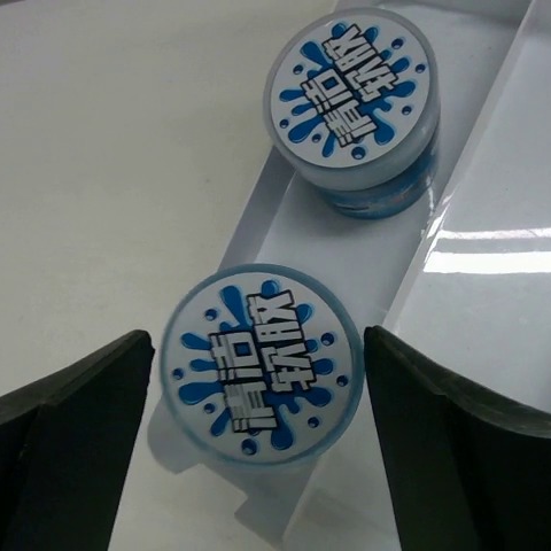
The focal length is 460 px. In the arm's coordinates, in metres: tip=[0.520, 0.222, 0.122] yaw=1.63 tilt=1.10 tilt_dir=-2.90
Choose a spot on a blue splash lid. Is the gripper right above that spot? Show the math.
Blue splash lid: pixel (262, 367)
Spot straight below the gripper: (269, 339)
Gap right in the image ≈ -0.003 m
Gap up in the image ≈ -0.009 m
Image right, in the arm's axes = (cos(yaw), sin(yaw)) = (cos(1.63), sin(1.63)) = (-0.059, 0.998)
Image up, in the arm's axes = (-sin(yaw), cos(yaw)) = (-0.998, -0.059)
Move = gap right × image right + gap up × image up = -0.003 × (-0.059, 0.998) + (-0.009) × (-0.998, -0.059) = (0.009, -0.002) m
Target = tip + move = (0.520, 0.222) + (0.009, -0.002) = (0.529, 0.220) m
Length of the move = √(0.009² + (-0.002)²) = 0.009 m
Lined up (within 0.02 m)? 0.009 < 0.02, so yes
